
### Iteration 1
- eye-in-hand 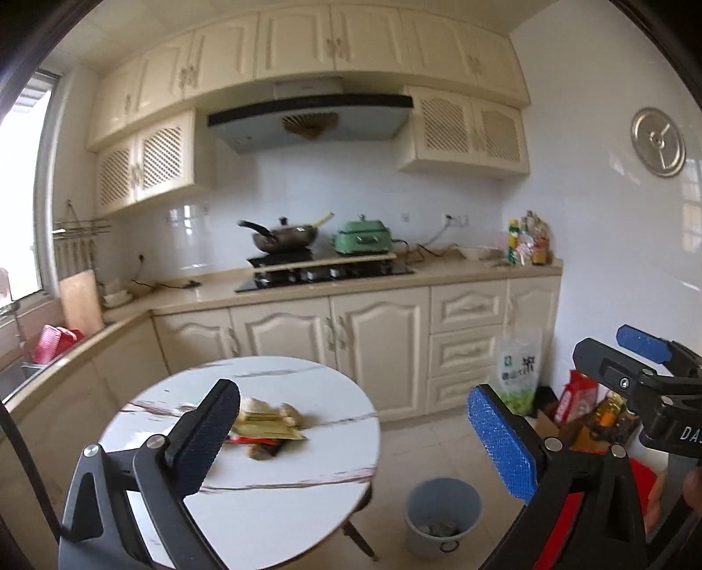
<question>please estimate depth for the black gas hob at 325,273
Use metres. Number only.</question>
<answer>1.20</answer>
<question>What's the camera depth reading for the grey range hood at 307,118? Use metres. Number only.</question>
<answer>1.10</answer>
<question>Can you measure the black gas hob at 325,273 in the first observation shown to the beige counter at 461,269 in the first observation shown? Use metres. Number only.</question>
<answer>0.65</answer>

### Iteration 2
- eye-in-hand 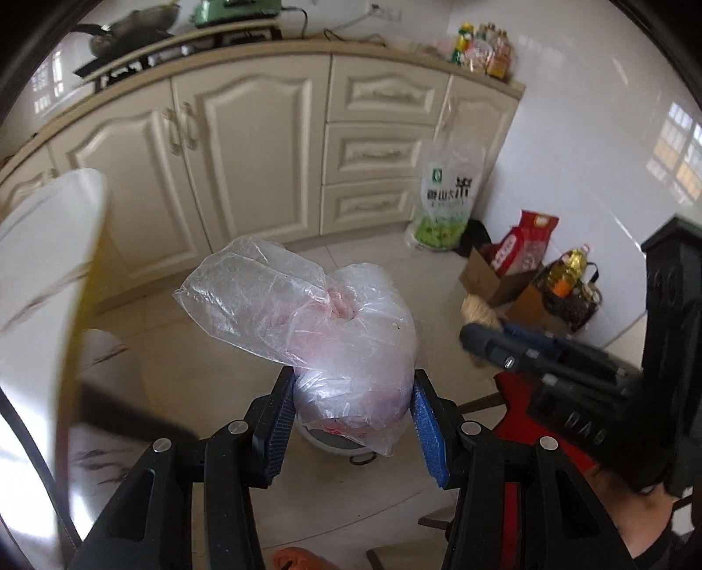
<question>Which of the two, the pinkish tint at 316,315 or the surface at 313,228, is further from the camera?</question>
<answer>surface at 313,228</answer>
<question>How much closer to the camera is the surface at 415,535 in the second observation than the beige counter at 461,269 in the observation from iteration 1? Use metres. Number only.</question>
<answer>0.67</answer>

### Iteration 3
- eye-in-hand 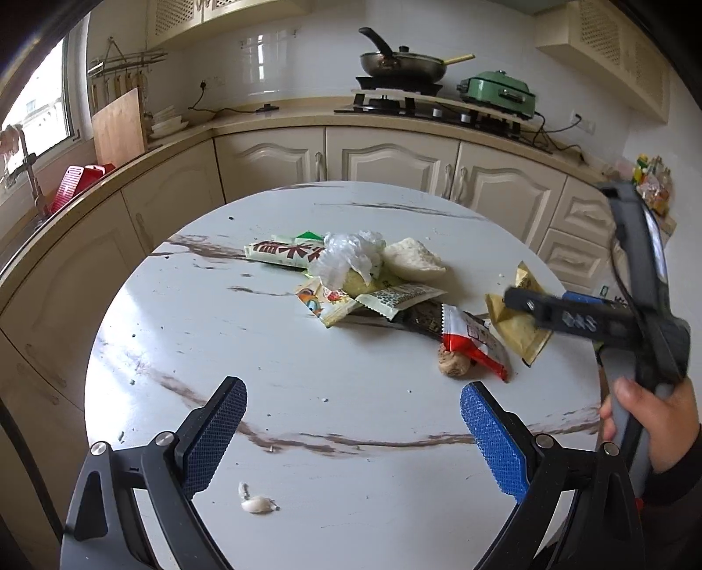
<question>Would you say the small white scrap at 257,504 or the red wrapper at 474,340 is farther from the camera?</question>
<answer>red wrapper</answer>
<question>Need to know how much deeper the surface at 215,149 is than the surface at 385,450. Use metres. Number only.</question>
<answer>0.58</answer>

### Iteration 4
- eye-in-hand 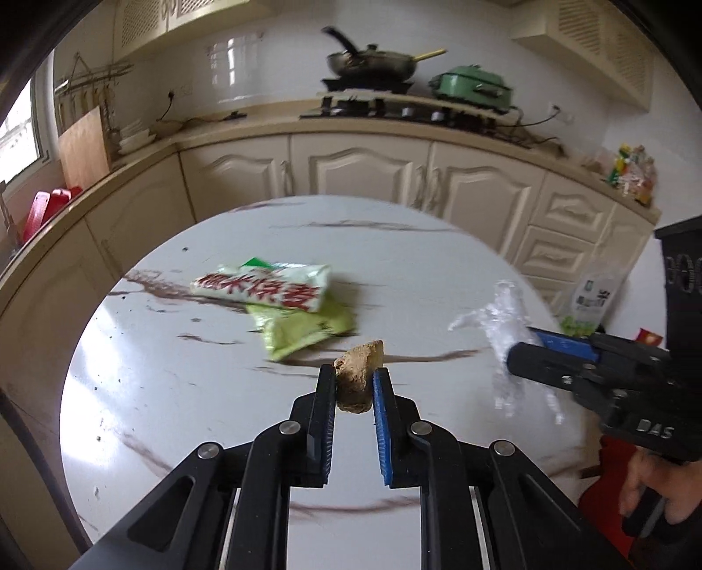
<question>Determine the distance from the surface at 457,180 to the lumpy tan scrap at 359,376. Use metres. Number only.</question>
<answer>0.78</answer>
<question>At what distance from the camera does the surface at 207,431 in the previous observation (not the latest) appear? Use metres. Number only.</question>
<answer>0.08</answer>
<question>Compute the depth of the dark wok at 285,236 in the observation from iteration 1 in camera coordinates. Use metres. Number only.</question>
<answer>1.20</answer>
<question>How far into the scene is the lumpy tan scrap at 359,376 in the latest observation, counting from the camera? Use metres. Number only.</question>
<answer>0.11</answer>
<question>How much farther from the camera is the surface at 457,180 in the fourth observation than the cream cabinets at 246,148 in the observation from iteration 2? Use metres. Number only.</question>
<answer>0.12</answer>
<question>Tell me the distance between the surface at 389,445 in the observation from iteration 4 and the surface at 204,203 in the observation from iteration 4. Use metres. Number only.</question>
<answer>0.97</answer>
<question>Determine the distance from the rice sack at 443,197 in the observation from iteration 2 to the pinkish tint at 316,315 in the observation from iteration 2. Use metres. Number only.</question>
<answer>0.97</answer>
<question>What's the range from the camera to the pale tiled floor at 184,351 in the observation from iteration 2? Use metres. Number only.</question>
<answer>0.81</answer>
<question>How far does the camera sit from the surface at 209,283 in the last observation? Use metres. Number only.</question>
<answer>0.24</answer>
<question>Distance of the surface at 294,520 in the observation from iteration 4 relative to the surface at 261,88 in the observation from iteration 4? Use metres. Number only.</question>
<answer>1.43</answer>
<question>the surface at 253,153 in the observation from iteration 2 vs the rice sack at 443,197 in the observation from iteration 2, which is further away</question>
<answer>rice sack at 443,197 in the observation from iteration 2</answer>
